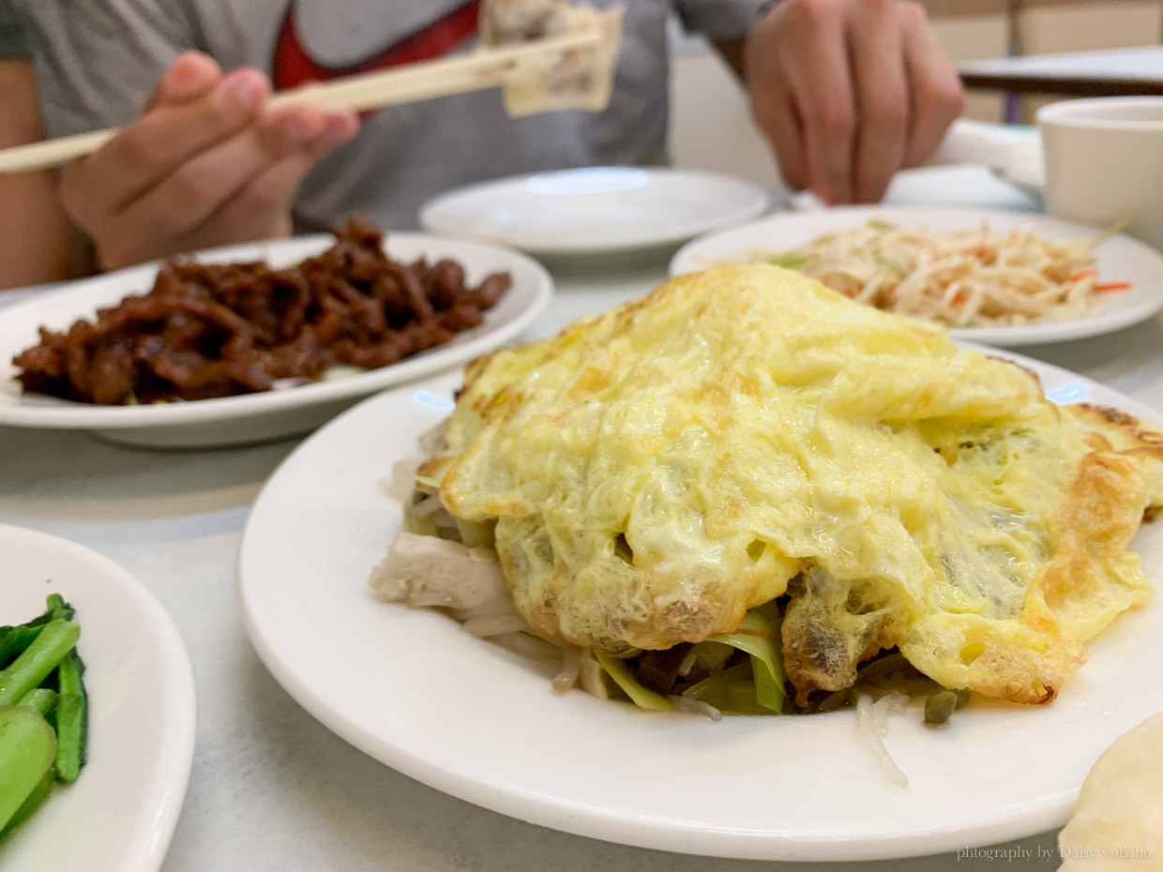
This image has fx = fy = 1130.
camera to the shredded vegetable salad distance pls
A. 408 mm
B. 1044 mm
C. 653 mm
A
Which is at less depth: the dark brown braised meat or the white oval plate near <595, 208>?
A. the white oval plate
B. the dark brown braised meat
B
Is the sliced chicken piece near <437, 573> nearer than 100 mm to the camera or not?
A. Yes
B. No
B
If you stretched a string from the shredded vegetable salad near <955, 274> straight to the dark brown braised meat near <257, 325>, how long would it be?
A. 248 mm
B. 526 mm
A
